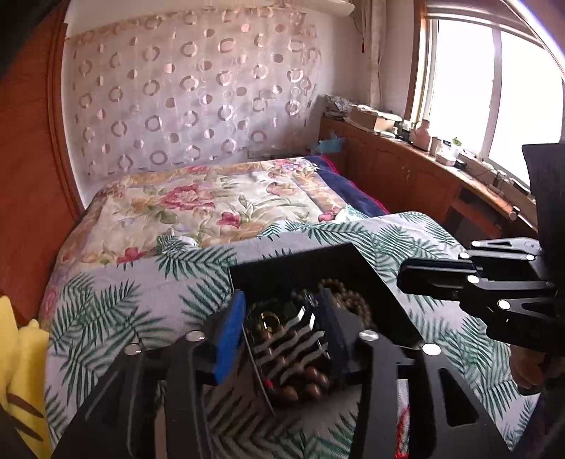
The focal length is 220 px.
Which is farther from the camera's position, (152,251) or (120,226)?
(120,226)

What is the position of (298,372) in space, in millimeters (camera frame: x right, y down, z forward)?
(13, 103, 147)

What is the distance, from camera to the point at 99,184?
1.441 meters

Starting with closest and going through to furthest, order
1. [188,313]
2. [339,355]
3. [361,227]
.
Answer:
1. [339,355]
2. [188,313]
3. [361,227]

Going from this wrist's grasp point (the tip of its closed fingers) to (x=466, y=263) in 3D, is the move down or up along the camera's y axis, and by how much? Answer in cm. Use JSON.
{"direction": "up", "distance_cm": 2.1}

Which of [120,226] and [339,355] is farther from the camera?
[120,226]

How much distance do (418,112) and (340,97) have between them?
2.651ft

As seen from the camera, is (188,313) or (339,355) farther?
(188,313)

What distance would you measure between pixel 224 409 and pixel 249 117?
6.687 ft

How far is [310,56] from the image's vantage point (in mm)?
1483

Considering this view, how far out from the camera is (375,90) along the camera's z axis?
157.1cm

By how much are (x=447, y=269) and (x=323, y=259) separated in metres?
0.127

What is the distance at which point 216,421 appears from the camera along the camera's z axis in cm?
12.4

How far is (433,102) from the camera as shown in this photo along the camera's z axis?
1280 mm

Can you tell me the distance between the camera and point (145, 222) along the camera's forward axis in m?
0.767

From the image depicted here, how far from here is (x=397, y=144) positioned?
1.271m

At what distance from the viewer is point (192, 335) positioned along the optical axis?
7.5cm

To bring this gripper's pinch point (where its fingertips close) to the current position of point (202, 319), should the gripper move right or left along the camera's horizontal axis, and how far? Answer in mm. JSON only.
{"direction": "left", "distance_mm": 81}

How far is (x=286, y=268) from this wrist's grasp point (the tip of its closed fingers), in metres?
0.074

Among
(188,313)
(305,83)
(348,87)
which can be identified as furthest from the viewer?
(348,87)

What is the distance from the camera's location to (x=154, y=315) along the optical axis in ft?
0.637

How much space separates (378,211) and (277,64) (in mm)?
1598

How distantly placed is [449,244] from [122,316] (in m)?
0.528

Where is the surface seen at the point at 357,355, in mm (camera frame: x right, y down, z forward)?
(28, 43, 70)

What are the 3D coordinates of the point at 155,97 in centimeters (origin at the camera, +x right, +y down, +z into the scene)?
(-104.3, -117.8, 126.8)

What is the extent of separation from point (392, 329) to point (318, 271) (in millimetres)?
95

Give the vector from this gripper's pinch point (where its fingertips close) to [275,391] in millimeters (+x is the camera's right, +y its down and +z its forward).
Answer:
(-4, 81, 8)
